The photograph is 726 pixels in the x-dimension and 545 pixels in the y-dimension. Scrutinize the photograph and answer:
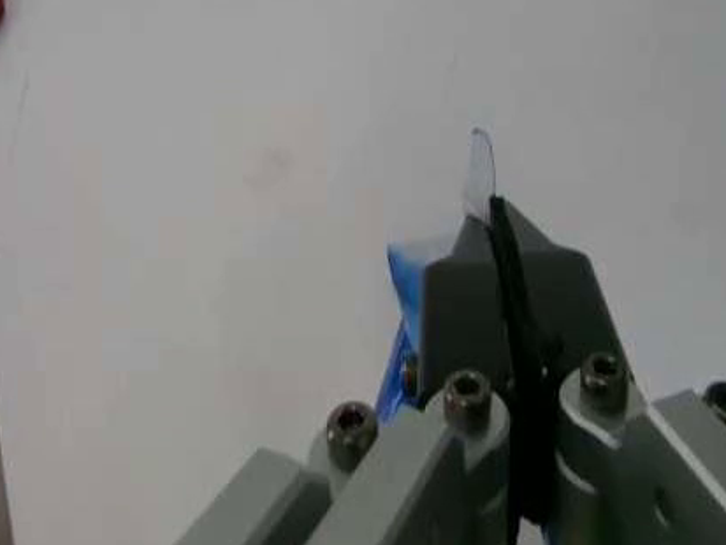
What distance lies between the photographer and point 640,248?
437 mm

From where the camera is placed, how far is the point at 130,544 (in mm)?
776

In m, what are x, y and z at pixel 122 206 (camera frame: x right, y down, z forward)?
(-0.312, -0.066, 0.791)

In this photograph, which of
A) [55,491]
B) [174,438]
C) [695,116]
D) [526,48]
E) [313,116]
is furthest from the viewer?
[55,491]

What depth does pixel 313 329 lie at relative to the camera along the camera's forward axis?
618mm

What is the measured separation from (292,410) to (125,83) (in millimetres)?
414

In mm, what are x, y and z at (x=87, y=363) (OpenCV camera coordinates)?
(-369, 90, 830)

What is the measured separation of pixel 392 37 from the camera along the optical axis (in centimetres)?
56.4

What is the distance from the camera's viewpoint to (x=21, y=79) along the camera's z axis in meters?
0.939

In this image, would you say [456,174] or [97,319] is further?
[97,319]

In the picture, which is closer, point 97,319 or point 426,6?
point 426,6

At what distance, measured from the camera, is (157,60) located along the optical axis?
2.481 ft

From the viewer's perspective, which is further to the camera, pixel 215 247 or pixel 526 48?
pixel 215 247

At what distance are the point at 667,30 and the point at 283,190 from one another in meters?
0.400

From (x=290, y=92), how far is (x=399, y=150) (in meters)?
0.148

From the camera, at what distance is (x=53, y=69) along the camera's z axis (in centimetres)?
89.0

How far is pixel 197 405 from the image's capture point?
71.1 centimetres

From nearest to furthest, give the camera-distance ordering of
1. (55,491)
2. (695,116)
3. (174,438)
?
(695,116), (174,438), (55,491)

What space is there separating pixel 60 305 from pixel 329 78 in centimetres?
50.4

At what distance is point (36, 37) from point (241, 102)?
1.474 feet

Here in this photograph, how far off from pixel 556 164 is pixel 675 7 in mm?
132

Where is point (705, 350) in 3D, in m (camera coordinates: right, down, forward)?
(0.263, 0.046, 0.411)

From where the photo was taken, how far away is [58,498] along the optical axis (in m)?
0.862
